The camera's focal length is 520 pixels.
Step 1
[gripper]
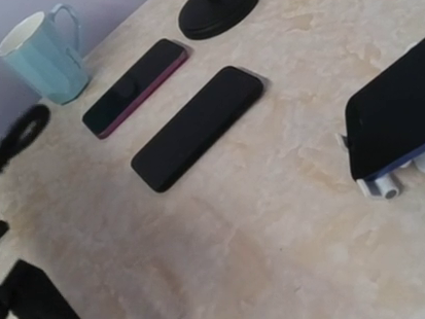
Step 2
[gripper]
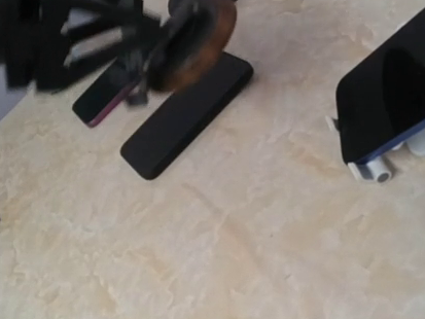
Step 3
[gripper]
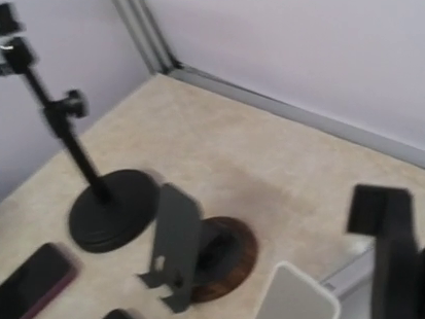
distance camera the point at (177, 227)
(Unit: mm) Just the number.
447
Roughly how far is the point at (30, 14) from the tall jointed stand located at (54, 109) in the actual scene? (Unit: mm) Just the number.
266
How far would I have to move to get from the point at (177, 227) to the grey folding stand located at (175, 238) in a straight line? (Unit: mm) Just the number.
11
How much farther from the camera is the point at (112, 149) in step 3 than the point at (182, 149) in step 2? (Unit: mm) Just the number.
204
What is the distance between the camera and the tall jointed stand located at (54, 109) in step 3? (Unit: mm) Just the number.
491
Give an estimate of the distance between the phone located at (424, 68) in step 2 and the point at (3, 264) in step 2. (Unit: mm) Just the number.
447
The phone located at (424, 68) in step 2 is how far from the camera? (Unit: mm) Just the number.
296
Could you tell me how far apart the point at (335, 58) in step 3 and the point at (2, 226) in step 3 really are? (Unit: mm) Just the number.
457
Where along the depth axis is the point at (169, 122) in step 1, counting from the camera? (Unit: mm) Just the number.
537
